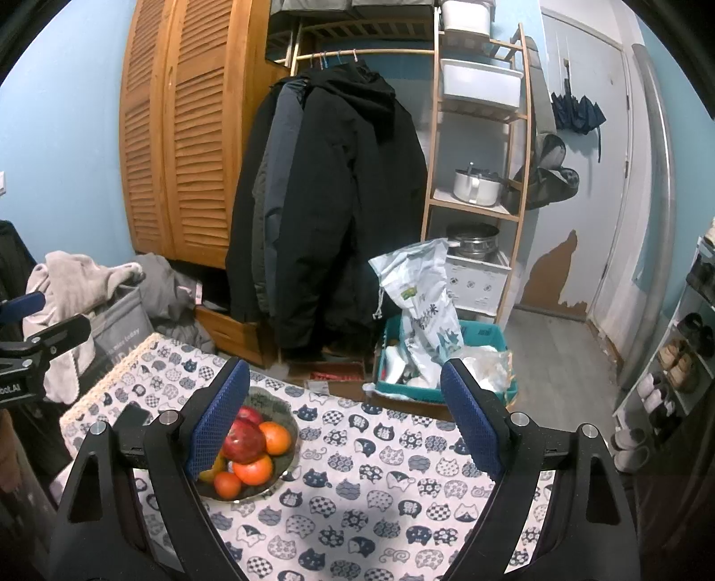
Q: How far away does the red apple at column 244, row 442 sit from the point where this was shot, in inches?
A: Approximately 12.8 inches.
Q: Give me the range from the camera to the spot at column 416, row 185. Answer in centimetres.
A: I'd estimate 81.6 centimetres.
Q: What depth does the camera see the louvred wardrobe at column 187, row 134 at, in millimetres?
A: Depth: 684 millimetres.
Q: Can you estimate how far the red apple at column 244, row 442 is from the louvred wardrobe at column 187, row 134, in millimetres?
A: Roughly 882 millimetres.
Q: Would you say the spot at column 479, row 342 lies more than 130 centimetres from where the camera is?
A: No.
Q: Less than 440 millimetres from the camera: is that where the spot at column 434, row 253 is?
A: No.
